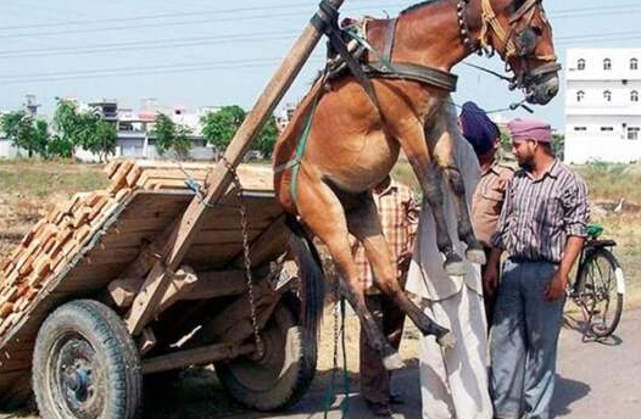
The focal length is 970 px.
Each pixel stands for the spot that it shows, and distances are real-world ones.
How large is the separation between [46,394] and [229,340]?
4.36ft

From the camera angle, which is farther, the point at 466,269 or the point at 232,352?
the point at 232,352

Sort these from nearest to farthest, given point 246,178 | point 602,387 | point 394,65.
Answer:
point 394,65, point 246,178, point 602,387

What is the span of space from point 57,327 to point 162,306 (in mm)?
642

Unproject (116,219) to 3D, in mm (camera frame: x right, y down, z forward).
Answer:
(-1169, 59, 5550)

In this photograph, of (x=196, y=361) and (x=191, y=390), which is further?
(x=191, y=390)

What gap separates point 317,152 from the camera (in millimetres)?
5454

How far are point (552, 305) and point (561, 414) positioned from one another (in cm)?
83

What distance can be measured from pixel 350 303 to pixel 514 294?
1.58 metres

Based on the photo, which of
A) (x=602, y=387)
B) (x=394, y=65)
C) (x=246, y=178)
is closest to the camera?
(x=394, y=65)

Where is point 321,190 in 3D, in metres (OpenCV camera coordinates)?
(0.00, -0.11, 5.46)

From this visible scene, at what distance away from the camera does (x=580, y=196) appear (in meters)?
6.32

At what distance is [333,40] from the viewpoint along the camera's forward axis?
205 inches

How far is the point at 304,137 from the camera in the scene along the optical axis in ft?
18.1

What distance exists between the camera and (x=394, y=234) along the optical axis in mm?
6815

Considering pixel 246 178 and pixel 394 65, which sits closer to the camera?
pixel 394 65

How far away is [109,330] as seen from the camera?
5694mm

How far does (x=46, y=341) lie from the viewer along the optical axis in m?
5.98

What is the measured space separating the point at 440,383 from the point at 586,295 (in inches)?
171

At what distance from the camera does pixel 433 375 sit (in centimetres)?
607

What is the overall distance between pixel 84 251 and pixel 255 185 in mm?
1151

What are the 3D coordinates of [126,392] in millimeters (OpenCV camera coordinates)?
(-1119, 1055, 5591)

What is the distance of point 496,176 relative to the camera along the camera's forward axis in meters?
6.97
